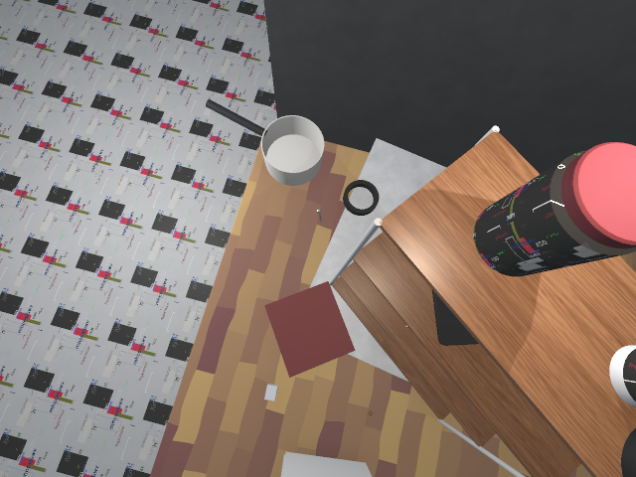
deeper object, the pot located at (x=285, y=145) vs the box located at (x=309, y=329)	The pot
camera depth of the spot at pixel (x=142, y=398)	57.7 inches
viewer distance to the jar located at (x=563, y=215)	9.7 inches
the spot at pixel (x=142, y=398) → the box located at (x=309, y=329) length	40.7 inches
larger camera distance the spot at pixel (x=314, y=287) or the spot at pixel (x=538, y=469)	The spot at pixel (x=314, y=287)
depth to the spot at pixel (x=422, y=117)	40.3 inches
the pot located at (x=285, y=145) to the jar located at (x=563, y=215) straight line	34.6 inches
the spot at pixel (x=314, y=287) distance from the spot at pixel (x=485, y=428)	18.3 inches
